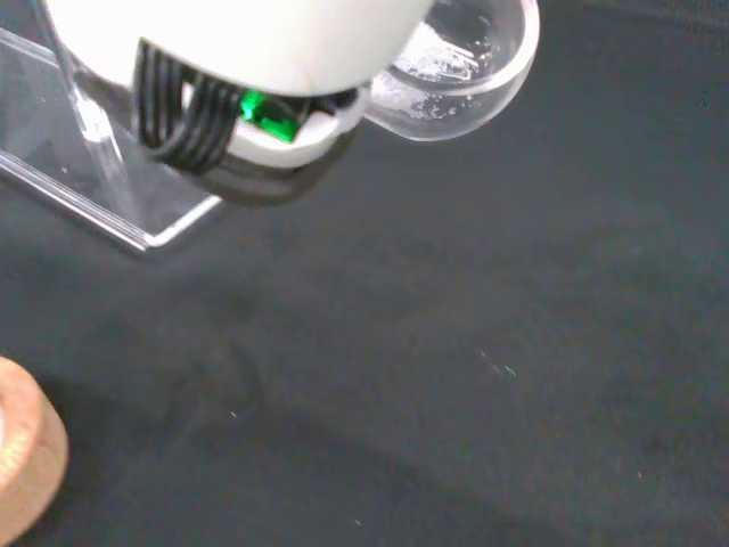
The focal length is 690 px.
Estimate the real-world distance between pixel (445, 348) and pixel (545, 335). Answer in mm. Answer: 46
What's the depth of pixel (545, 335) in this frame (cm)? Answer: 32.1
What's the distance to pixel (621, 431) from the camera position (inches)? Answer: 11.3
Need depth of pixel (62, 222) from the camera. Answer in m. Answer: 0.384
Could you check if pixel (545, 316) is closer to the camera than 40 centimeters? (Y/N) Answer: Y
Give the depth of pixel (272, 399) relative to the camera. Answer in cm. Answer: 30.3
